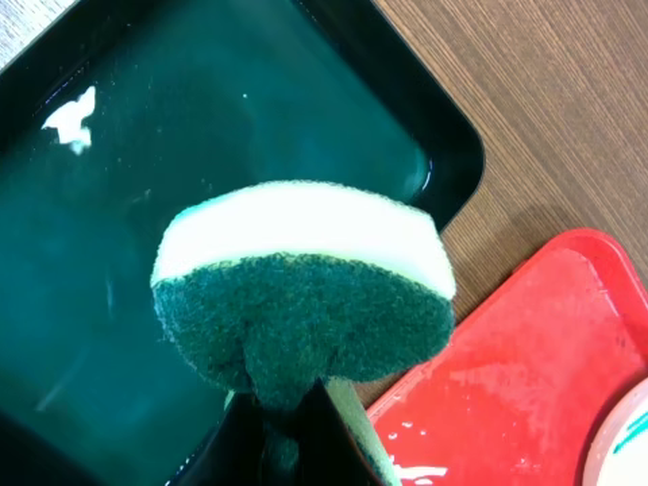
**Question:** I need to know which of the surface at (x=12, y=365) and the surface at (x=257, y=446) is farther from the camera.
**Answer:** The surface at (x=12, y=365)

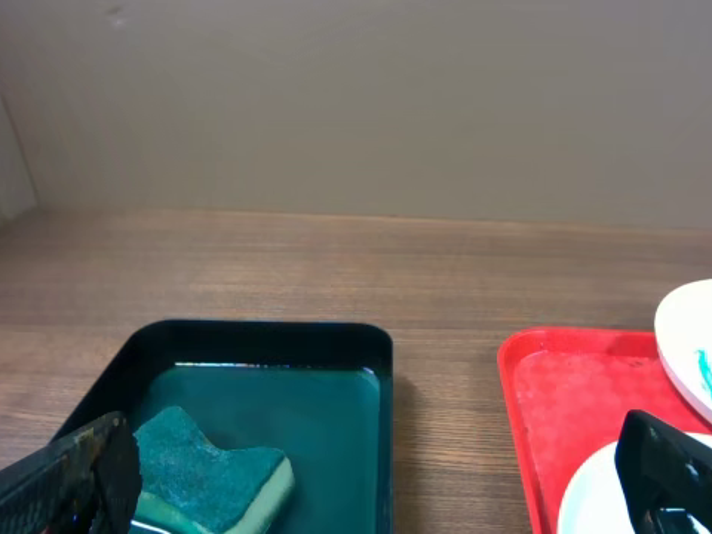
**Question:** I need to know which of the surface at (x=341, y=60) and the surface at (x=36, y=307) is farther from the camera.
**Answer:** The surface at (x=341, y=60)

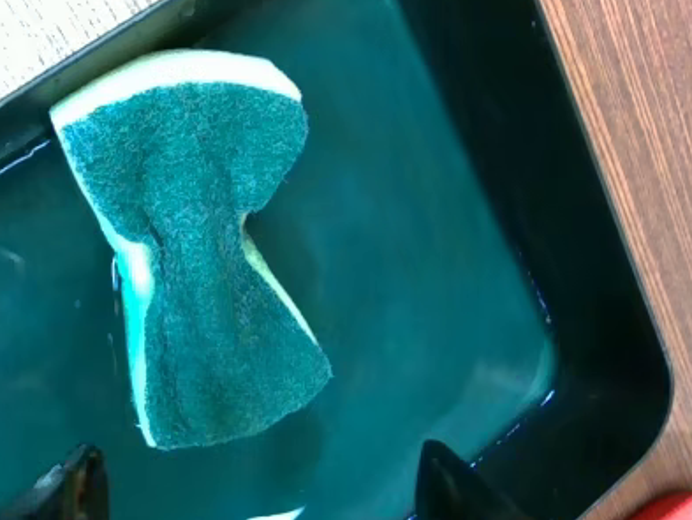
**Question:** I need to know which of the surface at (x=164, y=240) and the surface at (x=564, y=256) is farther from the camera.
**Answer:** The surface at (x=564, y=256)

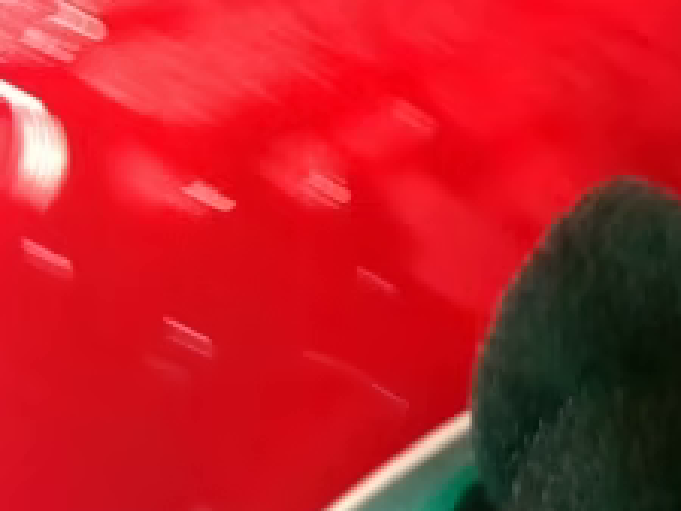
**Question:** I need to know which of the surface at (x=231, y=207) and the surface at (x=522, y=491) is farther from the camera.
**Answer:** The surface at (x=231, y=207)

